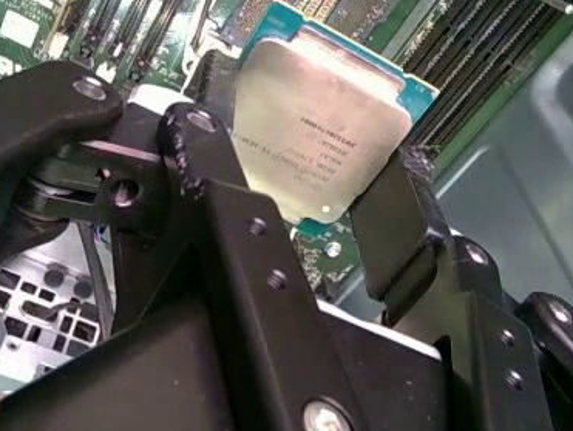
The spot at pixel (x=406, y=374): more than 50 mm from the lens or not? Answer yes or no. yes
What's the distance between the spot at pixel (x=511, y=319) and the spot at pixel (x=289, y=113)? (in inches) 2.6
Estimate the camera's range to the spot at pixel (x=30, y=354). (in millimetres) 237
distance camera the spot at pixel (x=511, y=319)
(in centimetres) 10.4
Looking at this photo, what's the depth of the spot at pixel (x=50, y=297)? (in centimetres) 32.4
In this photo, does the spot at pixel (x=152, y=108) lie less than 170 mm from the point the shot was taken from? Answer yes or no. yes
